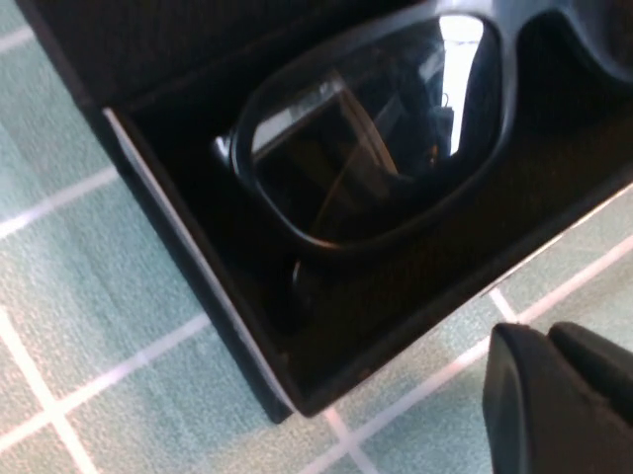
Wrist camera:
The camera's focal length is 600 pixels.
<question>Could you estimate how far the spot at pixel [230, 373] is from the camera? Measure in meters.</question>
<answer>0.126 m.</answer>
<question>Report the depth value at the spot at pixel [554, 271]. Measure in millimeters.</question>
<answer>138 mm.</answer>
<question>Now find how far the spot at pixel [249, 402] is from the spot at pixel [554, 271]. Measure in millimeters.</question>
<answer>75 mm.</answer>
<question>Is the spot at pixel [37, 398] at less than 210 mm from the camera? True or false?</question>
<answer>True.</answer>
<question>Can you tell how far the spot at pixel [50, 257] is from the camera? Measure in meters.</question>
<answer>0.129 m.</answer>
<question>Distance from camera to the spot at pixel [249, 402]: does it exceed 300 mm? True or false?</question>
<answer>False.</answer>
